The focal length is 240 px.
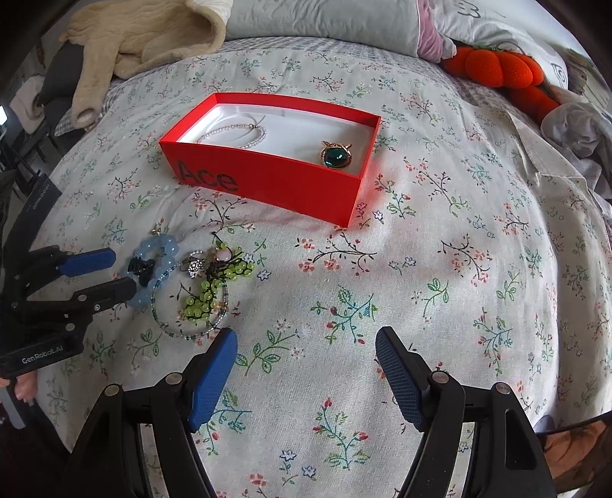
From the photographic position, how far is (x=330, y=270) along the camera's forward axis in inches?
6.67

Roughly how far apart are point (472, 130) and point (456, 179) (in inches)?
6.98

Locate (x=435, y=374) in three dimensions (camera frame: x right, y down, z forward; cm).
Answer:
(4.7, 3.8, 7.2)

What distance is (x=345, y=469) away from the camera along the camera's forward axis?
0.357ft

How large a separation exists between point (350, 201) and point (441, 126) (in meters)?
0.280

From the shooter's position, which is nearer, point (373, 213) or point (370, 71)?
point (373, 213)

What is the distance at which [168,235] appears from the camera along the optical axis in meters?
0.183

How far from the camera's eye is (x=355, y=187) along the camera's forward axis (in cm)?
14.3

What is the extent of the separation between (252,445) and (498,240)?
270mm

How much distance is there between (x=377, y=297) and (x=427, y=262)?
2.12 inches

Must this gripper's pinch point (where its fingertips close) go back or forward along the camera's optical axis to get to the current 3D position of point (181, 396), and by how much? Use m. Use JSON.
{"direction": "back", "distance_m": 0.065}

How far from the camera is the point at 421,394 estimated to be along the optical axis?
0.065 m

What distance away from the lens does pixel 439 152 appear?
22.5 cm

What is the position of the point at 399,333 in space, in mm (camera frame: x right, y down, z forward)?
(64, 45, 152)

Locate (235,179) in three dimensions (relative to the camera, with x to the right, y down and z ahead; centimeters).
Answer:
(-5.9, -7.4, 17.7)

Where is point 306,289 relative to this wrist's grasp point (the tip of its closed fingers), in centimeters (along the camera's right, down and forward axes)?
(-0.2, -2.3, 3.2)

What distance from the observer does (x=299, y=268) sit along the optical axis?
0.171m

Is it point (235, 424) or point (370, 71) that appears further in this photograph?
point (370, 71)

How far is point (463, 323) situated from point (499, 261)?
0.253 ft

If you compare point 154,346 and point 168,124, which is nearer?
point 154,346

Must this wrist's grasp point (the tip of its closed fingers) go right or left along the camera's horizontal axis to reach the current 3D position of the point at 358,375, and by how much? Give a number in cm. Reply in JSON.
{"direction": "right", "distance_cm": 3.2}

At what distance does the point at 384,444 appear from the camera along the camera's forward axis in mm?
115

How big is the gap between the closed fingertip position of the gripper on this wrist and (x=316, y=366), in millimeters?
28

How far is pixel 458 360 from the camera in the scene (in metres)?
0.139

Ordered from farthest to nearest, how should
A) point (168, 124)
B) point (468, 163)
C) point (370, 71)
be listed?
point (370, 71)
point (168, 124)
point (468, 163)

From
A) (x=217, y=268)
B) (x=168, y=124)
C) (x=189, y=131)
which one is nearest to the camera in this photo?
(x=217, y=268)

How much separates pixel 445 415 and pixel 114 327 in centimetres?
23.0
